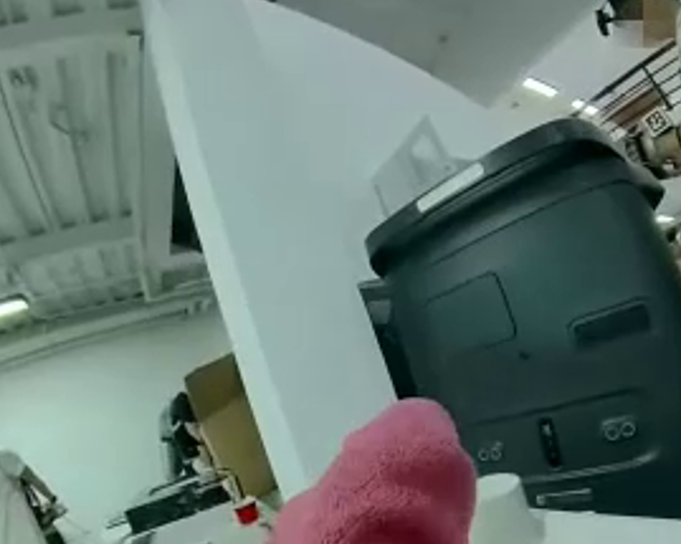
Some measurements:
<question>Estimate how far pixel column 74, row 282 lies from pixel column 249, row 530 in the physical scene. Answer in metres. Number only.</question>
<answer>3.496</answer>
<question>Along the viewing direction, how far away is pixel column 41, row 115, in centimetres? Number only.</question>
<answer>186.6</answer>
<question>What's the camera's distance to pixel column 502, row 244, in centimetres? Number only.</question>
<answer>67.7</answer>
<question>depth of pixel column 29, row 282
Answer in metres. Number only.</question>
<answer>2.937</answer>
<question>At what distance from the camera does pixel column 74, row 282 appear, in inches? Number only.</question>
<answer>130.2</answer>
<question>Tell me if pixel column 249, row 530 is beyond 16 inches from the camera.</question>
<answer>Yes.</answer>
